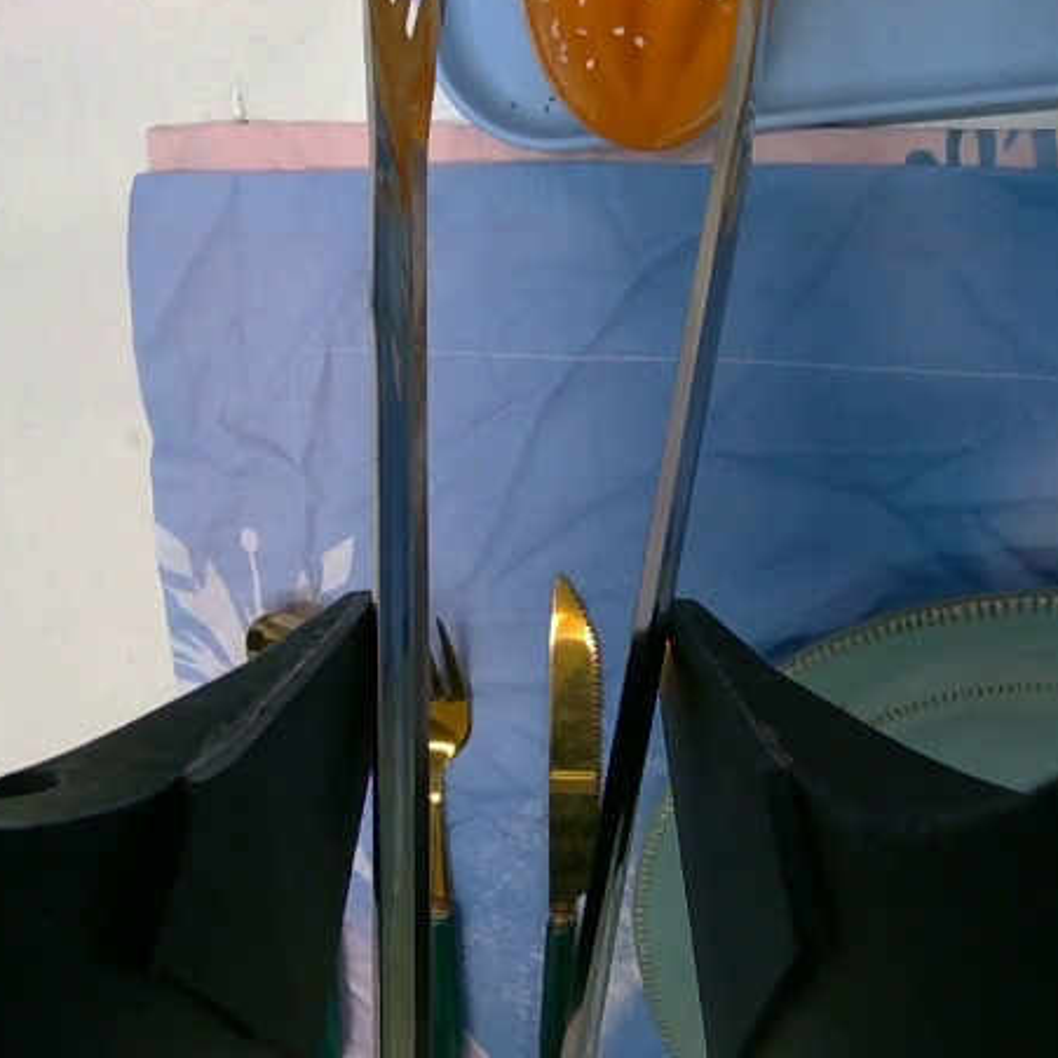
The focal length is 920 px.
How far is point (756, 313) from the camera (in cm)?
23.1
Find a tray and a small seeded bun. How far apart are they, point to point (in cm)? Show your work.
Tray: pixel (991, 29), depth: about 20.2 cm
Small seeded bun: pixel (639, 29), depth: about 18.5 cm
Gap in the image plane: about 8.1 cm
Depth gap = 20.2 - 18.5 = 1.7 cm
Straight-line distance = sqrt(gap in the image plane^2 + depth gap^2) = sqrt(8.1^2 + 1.7^2) = 8.3 cm
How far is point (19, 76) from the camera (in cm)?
26.5
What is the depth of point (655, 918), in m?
0.28
